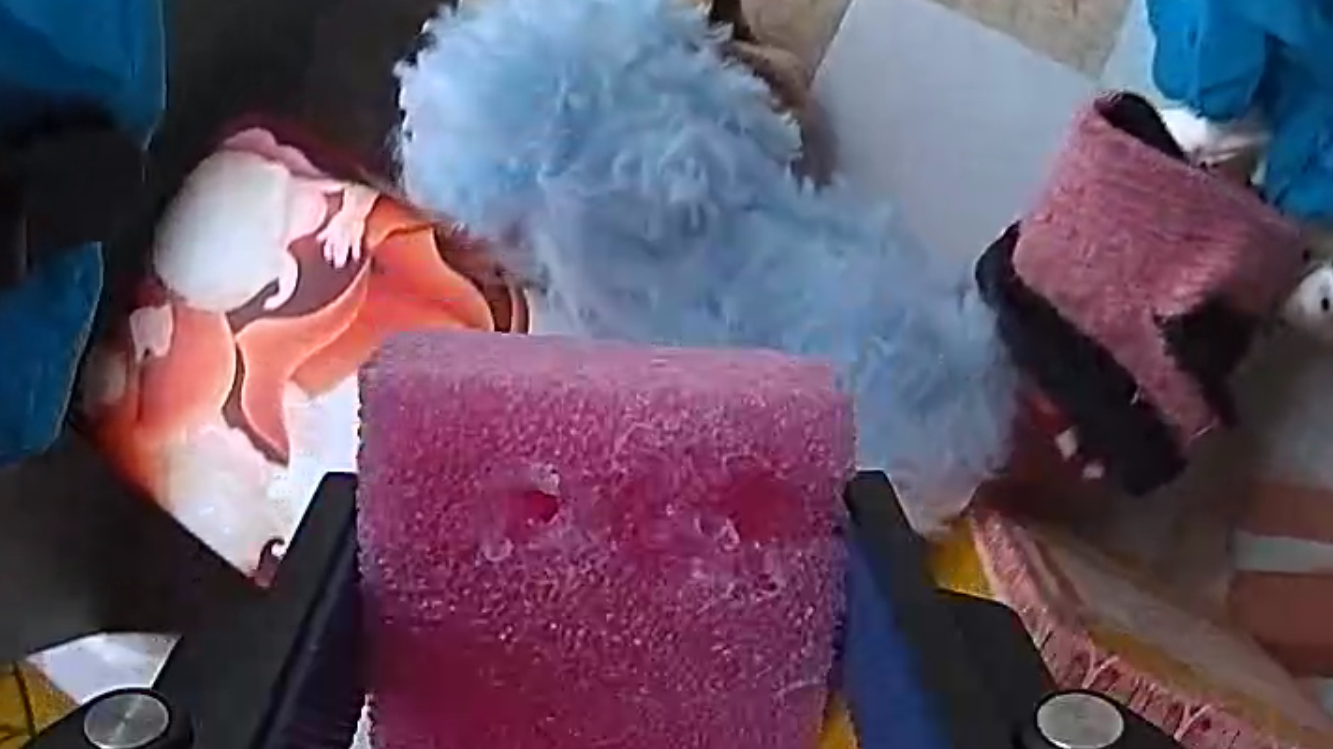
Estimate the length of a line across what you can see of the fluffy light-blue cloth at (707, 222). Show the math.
True size ~ 12.9 cm
Edges: (444, 13), (1002, 457)
Size in the image = sqrt((1002 - 444)**2 + (457 - 13)**2) = 713 px
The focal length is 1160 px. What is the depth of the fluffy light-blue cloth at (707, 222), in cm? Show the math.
Depth = focal length * true size / size in the image = 1160 * 12.9 / 713 = 21.0 cm
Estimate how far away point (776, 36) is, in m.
0.287
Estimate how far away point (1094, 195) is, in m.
0.199
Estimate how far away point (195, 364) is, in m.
0.244
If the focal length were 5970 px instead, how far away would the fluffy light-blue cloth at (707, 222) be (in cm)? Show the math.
Depth = focal length * true size / size in the image = 5970 * 12.9 / 713 = 108.0 cm
